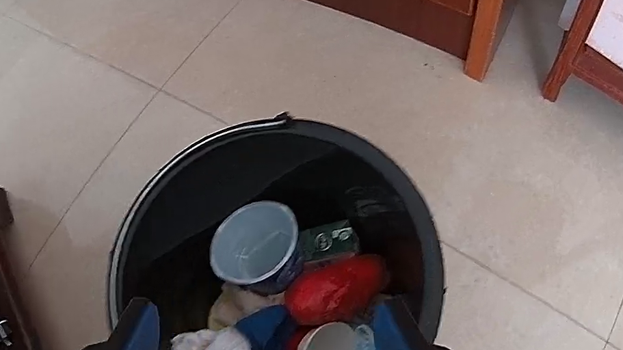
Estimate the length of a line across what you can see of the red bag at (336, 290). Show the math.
Physical size ~ 5.1 cm
Edge pixels: (328, 266), (347, 319)
Apparent size = sqrt((347 - 328)**2 + (319 - 266)**2) = 56 px
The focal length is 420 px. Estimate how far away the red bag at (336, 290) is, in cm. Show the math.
Depth = focal length * physical size / apparent size = 420 * 5.1 / 56 = 38.2 cm
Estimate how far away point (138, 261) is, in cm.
32.5
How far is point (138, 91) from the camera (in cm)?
70.2
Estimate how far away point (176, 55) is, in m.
0.71
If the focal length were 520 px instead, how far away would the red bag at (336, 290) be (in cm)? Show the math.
Depth = focal length * physical size / apparent size = 520 * 5.1 / 56 = 47.4 cm
